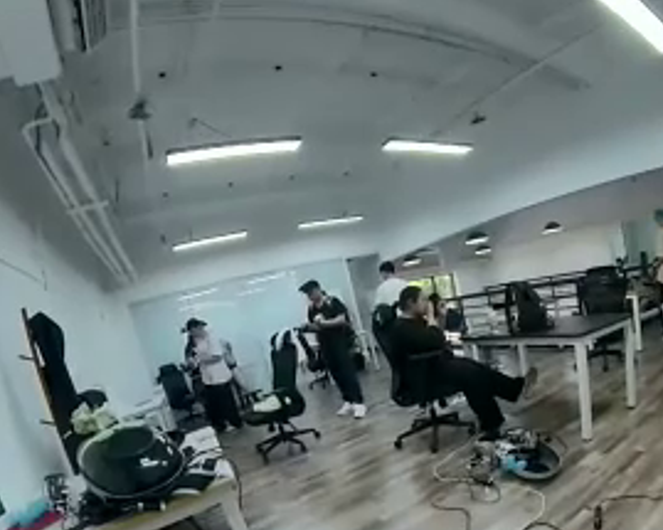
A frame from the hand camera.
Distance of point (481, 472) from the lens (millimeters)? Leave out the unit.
1870
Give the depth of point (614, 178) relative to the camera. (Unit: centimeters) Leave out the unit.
377.8
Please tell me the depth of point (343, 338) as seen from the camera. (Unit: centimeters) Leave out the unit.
404.2
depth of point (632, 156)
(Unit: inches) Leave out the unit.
142.4
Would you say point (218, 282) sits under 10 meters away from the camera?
Yes
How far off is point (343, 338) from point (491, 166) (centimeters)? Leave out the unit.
340.7
